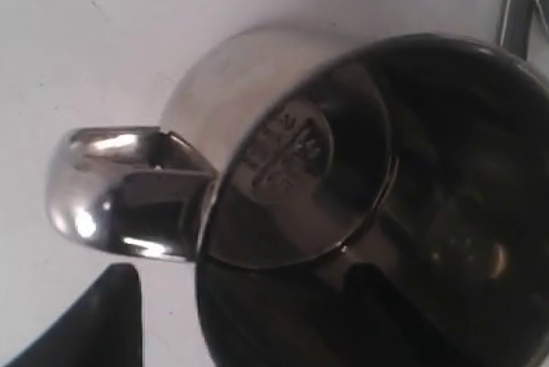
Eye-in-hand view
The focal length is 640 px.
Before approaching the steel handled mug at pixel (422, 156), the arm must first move 4.9 centimeters right and 0.8 centimeters up.
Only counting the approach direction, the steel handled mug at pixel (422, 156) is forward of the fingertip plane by 5.8 centimeters.
